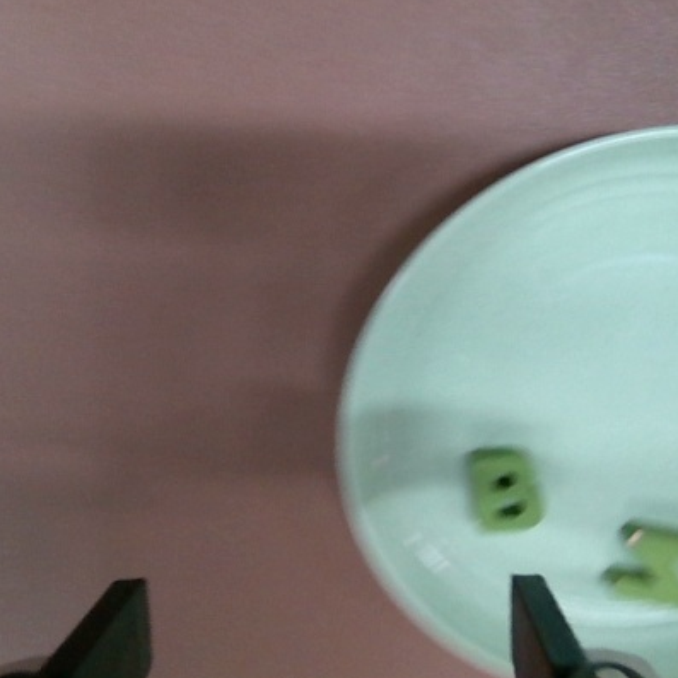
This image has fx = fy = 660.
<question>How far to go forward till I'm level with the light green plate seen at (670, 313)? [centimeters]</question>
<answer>5.9 cm more.</answer>
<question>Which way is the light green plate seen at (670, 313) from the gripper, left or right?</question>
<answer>Right, as far as I can tell.</answer>
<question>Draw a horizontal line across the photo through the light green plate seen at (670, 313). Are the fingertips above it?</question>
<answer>No.</answer>
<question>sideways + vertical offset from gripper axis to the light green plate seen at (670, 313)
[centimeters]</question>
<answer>Shift 10.9 cm right and 6.6 cm up.</answer>
